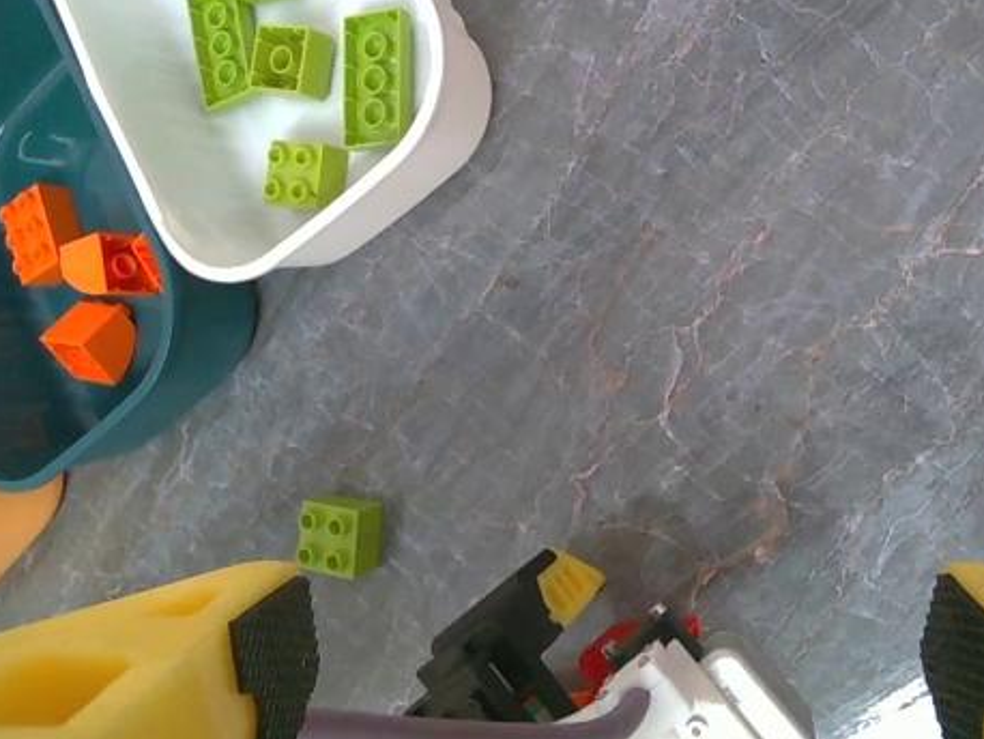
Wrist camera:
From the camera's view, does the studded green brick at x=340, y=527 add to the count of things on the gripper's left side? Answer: yes
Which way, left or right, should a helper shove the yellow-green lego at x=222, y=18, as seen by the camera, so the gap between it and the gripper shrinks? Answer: right
